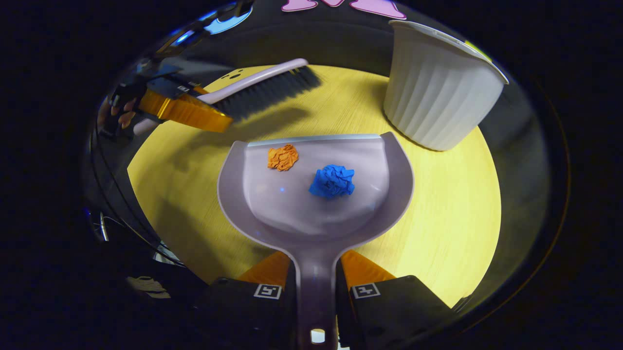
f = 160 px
**Question:** In three-dimensional space, how far apart are the blue paper wad at (332, 181) and the orange paper wad at (283, 157)?
**Answer:** 7.2 cm

**Question:** What's the minimum gripper opening that fits around the blue paper wad at (332, 181)?
**Answer:** 4.7 cm

**Question:** Need depth of the orange paper wad at (283, 157) from the camera.
**Answer:** 19.1 cm

**Question:** Distance from the yellow table at (438, 234) to the dustpan at (285, 211)?
**Answer:** 19.9 cm

